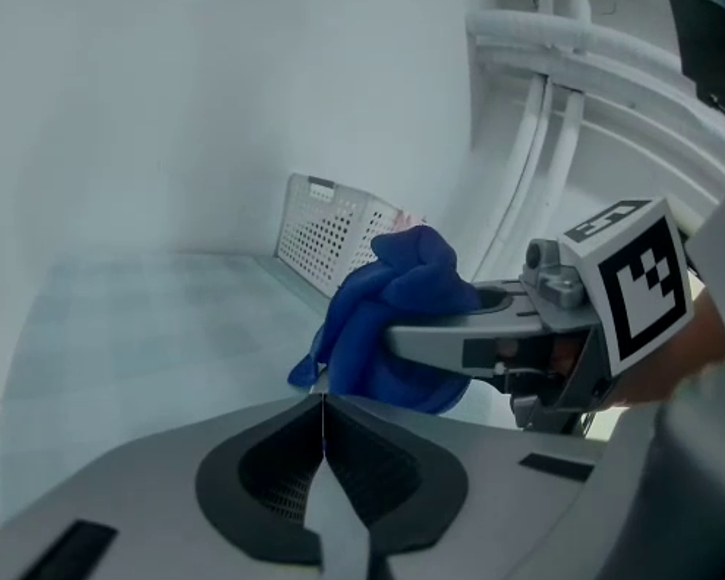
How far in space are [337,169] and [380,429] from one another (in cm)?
63.3

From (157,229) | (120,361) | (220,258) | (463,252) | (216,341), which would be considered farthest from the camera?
(463,252)

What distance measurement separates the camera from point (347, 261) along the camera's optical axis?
1.362 ft

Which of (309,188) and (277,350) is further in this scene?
(309,188)

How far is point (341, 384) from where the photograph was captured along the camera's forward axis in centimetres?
14.6

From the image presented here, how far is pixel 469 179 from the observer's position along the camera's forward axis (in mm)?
1203

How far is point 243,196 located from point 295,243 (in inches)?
6.26

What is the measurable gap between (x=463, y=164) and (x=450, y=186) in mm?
180

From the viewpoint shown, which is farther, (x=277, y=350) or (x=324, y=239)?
(x=324, y=239)

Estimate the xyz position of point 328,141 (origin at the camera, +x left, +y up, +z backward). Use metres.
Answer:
(0.075, 0.383, -0.500)

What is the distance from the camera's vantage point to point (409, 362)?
15.3 centimetres

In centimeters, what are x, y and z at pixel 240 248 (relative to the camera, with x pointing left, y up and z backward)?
(28.6, 10.1, -46.9)

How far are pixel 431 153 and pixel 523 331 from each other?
3.297ft

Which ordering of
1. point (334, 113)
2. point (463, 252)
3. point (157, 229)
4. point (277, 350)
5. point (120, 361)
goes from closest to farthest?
point (120, 361)
point (277, 350)
point (157, 229)
point (334, 113)
point (463, 252)

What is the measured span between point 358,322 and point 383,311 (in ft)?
0.060

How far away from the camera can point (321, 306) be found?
1.326 feet

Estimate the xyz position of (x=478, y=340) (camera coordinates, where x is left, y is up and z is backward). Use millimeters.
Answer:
(-64, -27, -117)

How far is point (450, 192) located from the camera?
121.1cm

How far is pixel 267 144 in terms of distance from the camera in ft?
1.292

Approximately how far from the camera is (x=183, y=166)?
0.292 meters

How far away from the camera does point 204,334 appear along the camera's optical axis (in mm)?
217

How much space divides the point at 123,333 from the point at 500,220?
125.6 centimetres

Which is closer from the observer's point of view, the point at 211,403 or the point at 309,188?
the point at 211,403
